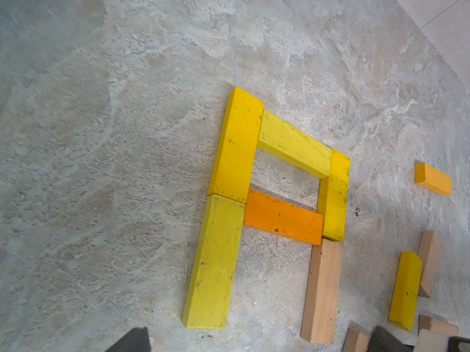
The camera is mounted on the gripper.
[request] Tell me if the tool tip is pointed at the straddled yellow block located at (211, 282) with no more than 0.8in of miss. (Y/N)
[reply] N
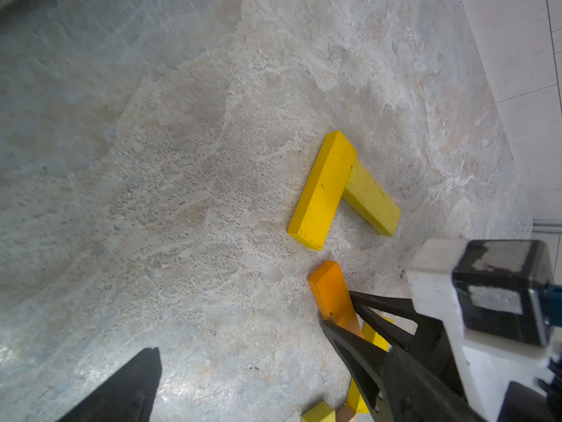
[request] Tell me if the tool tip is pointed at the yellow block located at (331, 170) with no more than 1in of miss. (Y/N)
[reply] N
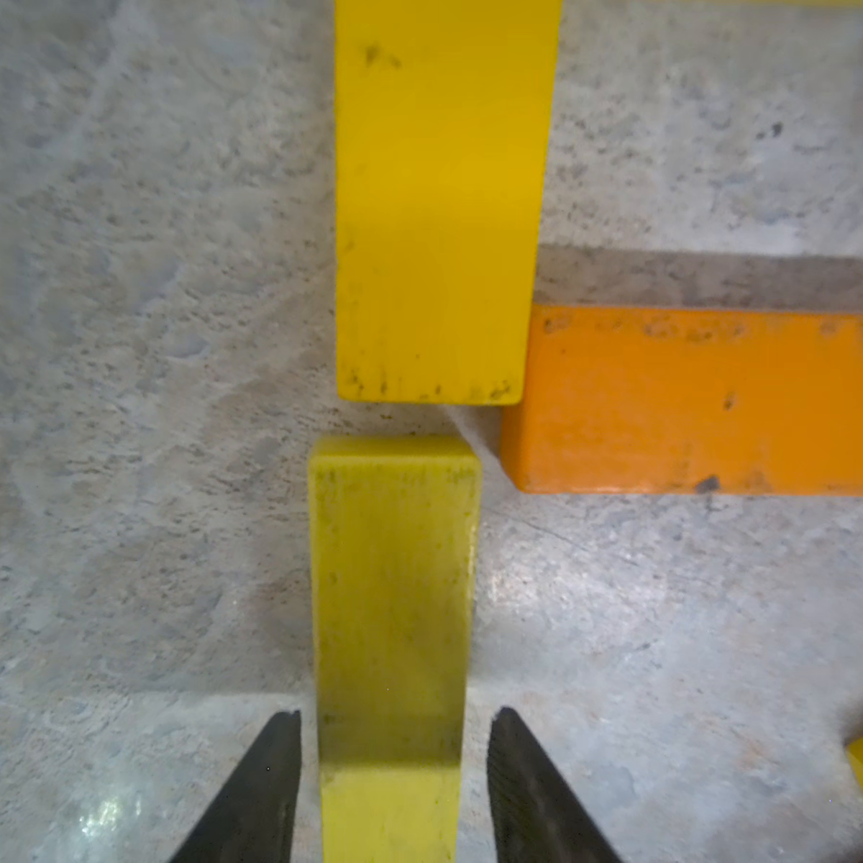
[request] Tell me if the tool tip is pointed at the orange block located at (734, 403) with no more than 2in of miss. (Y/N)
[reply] N
